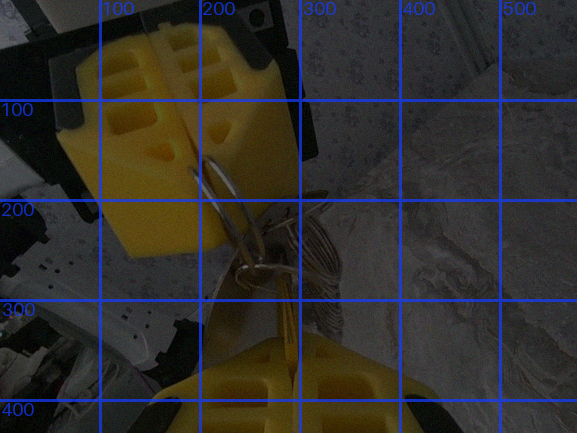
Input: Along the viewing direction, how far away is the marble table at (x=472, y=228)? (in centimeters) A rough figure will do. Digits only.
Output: 47
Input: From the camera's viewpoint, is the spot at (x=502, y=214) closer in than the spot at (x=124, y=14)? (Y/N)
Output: N
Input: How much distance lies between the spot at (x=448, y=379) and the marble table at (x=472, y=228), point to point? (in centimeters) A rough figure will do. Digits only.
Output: 20
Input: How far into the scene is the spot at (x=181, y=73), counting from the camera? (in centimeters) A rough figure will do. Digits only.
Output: 8
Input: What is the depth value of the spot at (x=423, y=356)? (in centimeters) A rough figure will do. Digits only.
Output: 39
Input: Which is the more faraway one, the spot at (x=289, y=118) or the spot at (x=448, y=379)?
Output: spot at (x=448, y=379)
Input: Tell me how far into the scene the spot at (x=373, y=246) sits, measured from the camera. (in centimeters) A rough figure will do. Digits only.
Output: 57
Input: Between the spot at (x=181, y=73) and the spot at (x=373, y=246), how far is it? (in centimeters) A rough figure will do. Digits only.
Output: 52
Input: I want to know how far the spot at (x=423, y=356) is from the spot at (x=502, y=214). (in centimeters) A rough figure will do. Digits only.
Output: 21
